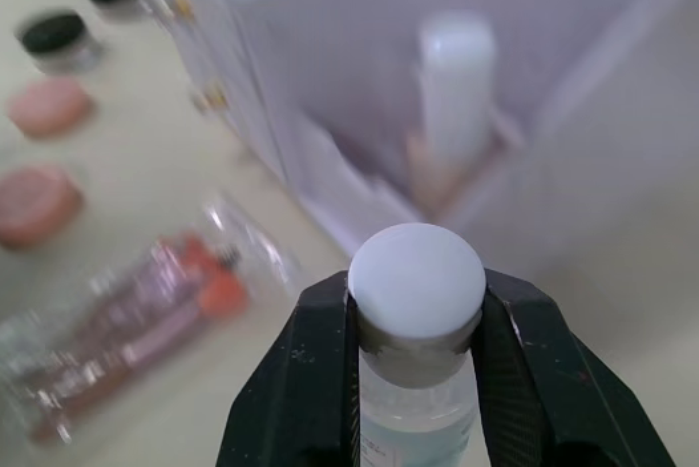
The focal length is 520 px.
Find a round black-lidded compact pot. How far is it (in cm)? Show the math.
Pixel: (55, 37)
Edge pixels: (34, 61), (86, 24)
Apparent size = sqrt((86 - 34)^2 + (61 - 24)^2) = 64 px
True size ≈ 5.4 cm
Distance = focal length * true size / apparent size = 520 * 5.4 / 64 = 43.9 cm
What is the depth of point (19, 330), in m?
0.259
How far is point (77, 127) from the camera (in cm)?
37.5
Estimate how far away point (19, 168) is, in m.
0.329
